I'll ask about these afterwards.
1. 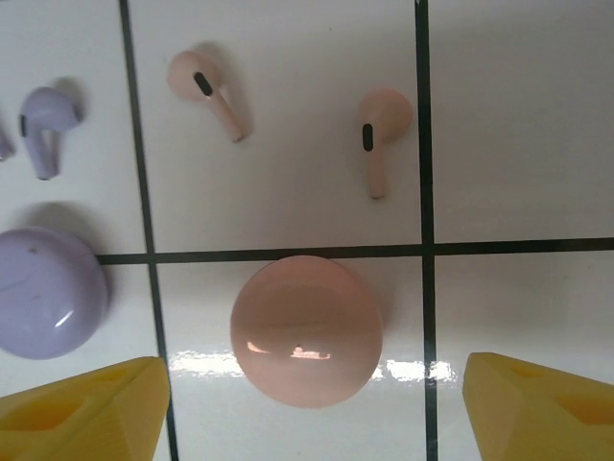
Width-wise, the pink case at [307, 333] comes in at 4.9 centimeters.
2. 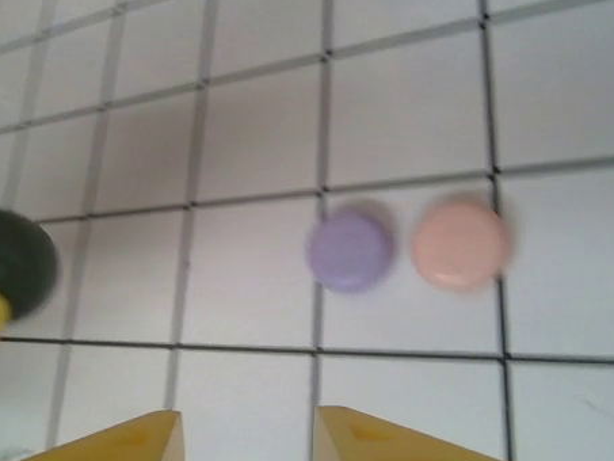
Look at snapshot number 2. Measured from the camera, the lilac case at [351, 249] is 30.0 centimeters away.
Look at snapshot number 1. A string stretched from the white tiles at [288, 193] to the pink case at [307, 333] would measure 4.6 centimeters.
